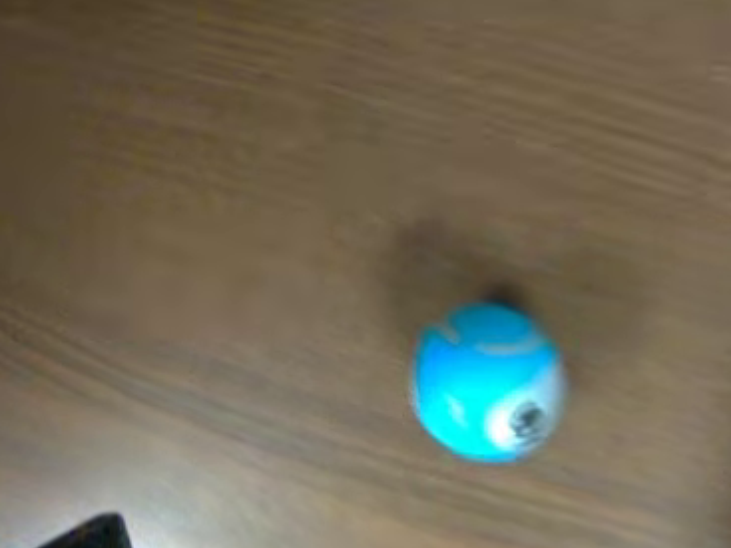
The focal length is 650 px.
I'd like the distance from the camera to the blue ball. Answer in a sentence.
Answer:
I'd say 23.5cm.
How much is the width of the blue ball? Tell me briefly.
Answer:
Best guess: 5.9cm.
